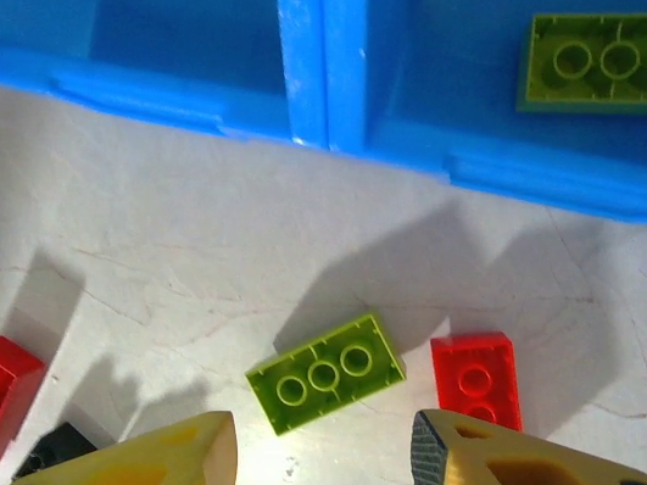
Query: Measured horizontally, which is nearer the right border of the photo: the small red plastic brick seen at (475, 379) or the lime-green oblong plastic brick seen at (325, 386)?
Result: The small red plastic brick.
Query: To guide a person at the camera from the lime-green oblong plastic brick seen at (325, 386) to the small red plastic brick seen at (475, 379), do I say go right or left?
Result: Right.
